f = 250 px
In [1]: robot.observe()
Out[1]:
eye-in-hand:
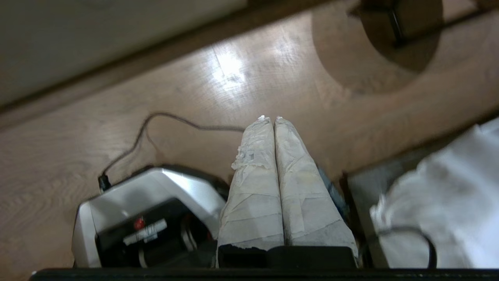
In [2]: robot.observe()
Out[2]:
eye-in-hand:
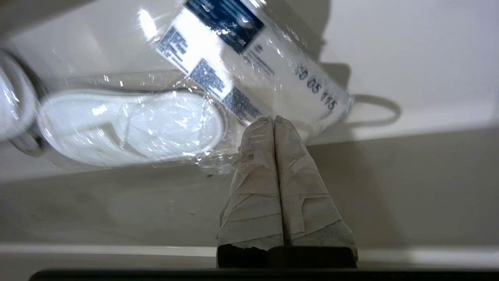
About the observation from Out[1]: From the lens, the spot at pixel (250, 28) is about 88.7 cm away.
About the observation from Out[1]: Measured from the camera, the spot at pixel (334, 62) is 91.5 cm away.
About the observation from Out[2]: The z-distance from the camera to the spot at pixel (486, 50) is 20.1 cm.
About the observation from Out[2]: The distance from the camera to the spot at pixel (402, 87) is 22.8 cm.
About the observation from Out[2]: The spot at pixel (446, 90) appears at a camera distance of 22.4 cm.
